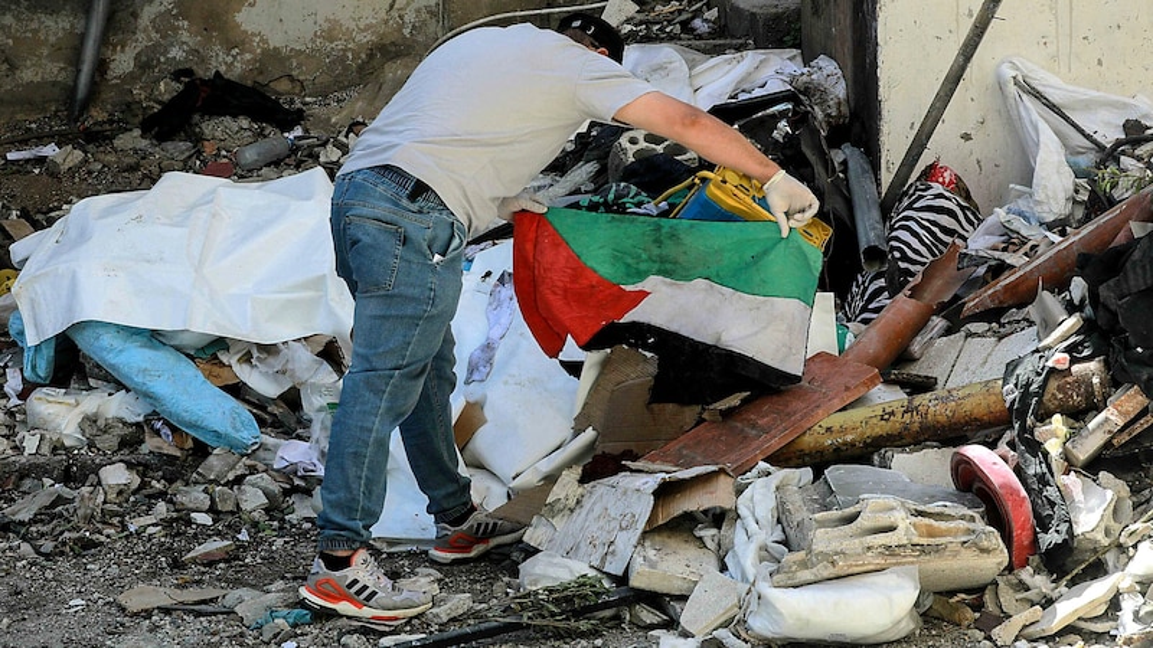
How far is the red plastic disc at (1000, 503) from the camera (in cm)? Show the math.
Endpoints: (959, 447), (1034, 555)
True span ≈ 35.6 cm
Span in pixels = √((1034 - 959)² + (555 - 447)²) = 131 px
Focal length ≈ 2880 px
Depth = focal length · true span / span in pixels = 2880 · 35.6 / 131 = 782.7 cm
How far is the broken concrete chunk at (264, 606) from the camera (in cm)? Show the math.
Endpoints: (241, 618), (295, 593)
True span ≈ 16.9 cm
Span in pixels = √((295 - 241)² + (618 - 593)²) = 60 px
Depth = focal length · true span / span in pixels = 2880 · 16.9 / 60 = 811.2 cm
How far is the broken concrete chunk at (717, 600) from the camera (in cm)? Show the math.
Endpoints: (725, 575), (692, 637)
True span ≈ 18.2 cm
Span in pixels = √((725 - 692)² + (637 - 575)²) = 70 px
Depth = focal length · true span / span in pixels = 2880 · 18.2 / 70 = 748.8 cm
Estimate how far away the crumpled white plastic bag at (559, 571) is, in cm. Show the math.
Endpoints: (519, 586), (610, 581)
True span ≈ 25.5 cm
Span in pixels = √((610 - 519)² + (586 - 581)²) = 91 px
Depth = focal length · true span / span in pixels = 2880 · 25.5 / 91 = 807.0 cm
